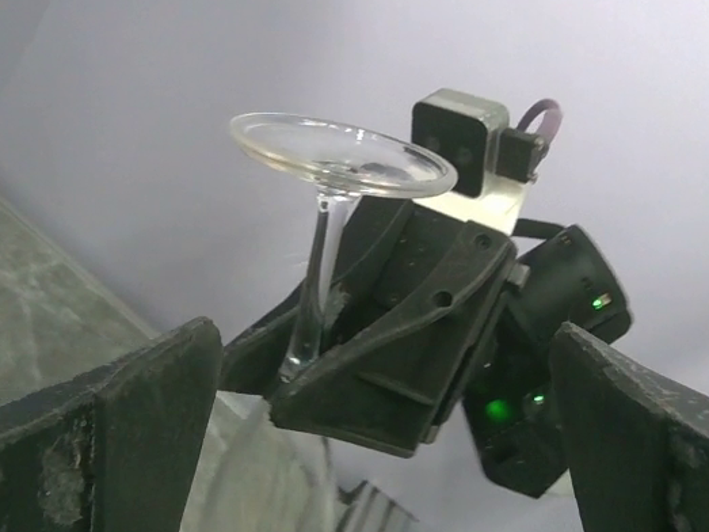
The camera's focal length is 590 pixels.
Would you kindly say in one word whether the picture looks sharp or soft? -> Soft
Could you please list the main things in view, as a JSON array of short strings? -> ["upside-down stemmed glass", "black robot gripper holding the glass", "small boxy device with a cable", "black robot arm section with green lights", "dark gripper jaws at the left and right edges", "pale wall", "greyish-green surface"]
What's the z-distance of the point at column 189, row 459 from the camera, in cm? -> 13.2 centimeters
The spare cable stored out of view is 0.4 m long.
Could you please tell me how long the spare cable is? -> 0.4 m long
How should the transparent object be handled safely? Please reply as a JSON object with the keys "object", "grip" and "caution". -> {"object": "stemmed glass", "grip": "hold it gently but securely, without squeezing hard", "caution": "it may be fragile, so move slowly and avoid knocking its rim or base"}
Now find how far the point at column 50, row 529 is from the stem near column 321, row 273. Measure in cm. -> 13.7 centimeters
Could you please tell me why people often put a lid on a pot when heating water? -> A lid traps heat and steam, so the water boils sooner and less energy is used.
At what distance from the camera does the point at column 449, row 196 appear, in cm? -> 28.2 centimeters
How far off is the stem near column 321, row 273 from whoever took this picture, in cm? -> 21.3 centimeters
